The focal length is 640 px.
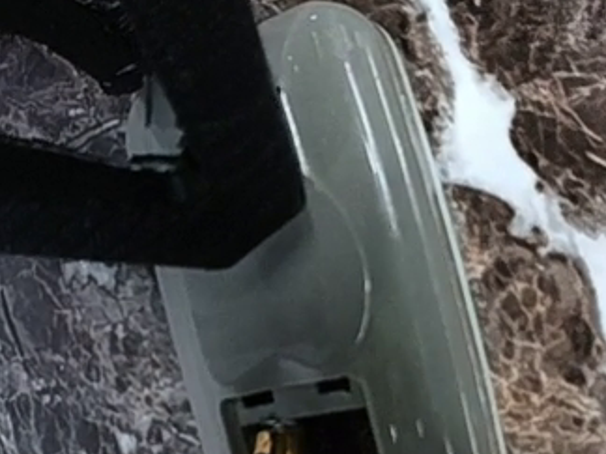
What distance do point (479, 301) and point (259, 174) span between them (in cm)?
4.6

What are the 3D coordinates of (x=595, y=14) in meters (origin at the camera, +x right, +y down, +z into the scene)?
(0.045, -0.034, 0.089)

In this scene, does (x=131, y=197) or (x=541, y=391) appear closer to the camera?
(x=131, y=197)

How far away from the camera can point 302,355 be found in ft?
0.29

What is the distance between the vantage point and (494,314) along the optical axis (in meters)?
0.10

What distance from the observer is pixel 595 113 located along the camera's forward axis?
9.0 cm

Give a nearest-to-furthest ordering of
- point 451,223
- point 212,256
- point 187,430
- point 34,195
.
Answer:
point 34,195
point 212,256
point 451,223
point 187,430

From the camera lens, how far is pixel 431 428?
8.2 centimetres

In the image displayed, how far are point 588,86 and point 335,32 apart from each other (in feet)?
0.13

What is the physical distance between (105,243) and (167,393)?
0.07m

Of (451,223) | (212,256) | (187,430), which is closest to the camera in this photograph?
(212,256)

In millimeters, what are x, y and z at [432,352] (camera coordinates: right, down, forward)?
(18, 17, 84)

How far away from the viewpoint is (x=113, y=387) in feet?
0.42

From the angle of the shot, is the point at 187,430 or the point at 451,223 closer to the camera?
the point at 451,223

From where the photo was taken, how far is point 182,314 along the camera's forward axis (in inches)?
3.89

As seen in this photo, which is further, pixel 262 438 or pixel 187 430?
pixel 187 430

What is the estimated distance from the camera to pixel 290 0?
0.11 m

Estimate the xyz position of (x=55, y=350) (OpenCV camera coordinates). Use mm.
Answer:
(-57, 27, 137)

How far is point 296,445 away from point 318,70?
2.10 inches

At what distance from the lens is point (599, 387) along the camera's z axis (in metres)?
0.09

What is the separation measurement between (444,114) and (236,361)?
0.05 m

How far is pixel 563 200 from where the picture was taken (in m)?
0.09

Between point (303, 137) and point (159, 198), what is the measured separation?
29mm
